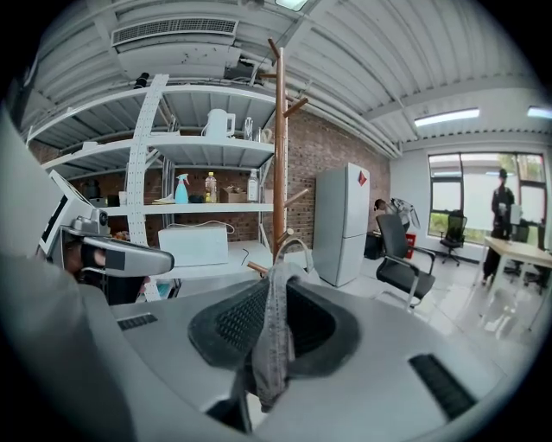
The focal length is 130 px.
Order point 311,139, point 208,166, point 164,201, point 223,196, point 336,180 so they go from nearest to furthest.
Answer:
point 164,201, point 223,196, point 208,166, point 336,180, point 311,139

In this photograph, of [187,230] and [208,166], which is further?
[208,166]

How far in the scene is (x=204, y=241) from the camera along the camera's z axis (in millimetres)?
775

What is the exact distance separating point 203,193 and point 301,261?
5.120 feet

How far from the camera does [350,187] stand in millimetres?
1293

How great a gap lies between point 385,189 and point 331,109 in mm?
2576

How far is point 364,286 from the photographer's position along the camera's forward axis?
1405 mm

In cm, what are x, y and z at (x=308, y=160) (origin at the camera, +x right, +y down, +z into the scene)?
(47.6, -87.6, 175.4)

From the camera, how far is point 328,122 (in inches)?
72.57

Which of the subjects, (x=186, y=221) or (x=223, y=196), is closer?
(x=223, y=196)

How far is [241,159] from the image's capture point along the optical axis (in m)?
1.096

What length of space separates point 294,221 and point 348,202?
73.8cm

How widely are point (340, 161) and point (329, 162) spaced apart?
29.6cm

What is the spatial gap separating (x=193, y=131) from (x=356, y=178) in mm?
1895

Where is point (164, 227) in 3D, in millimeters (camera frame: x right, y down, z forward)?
(-1114, 66, 1073)

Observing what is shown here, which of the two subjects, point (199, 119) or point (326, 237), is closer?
point (199, 119)

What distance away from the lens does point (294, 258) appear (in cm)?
181.0

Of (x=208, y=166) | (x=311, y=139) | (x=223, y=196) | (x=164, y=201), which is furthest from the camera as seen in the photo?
(x=311, y=139)

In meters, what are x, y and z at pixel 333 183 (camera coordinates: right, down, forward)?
(0.690, -0.448, 1.468)

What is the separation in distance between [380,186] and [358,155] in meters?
1.102

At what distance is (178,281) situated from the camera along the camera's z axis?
3.866ft

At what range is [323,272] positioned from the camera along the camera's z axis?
165.6cm

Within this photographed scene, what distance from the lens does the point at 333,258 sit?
4.904ft
